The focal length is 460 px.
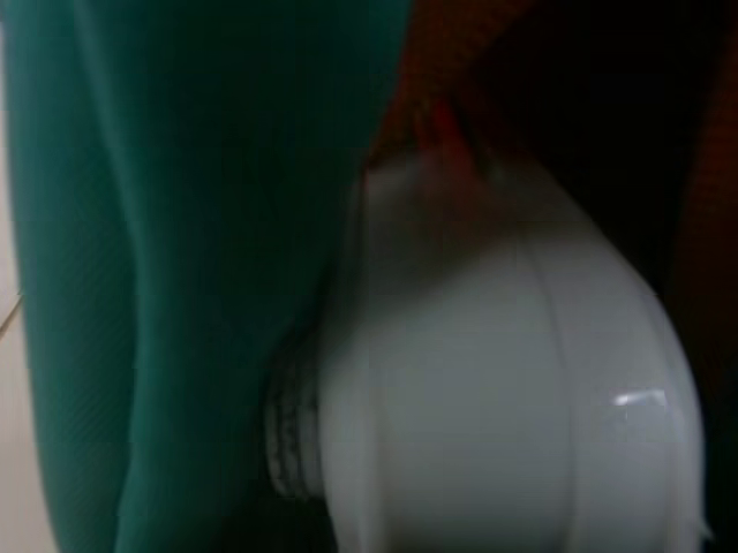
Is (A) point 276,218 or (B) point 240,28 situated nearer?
(B) point 240,28

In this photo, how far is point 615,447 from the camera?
68mm

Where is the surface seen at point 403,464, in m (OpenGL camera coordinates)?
(0.005, -0.028, -0.067)

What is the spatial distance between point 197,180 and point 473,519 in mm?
61

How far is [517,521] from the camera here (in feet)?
0.21

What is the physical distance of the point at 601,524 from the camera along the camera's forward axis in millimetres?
64

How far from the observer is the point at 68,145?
0.06 metres

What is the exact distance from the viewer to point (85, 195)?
0.222 ft

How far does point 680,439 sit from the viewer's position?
0.205 feet

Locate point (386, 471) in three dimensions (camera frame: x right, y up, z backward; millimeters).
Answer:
(3, -29, -68)

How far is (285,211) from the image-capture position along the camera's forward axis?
73mm

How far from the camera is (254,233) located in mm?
70

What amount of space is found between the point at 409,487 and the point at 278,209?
0.152 ft

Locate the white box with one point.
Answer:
(507, 380)

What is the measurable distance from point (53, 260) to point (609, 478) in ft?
0.31
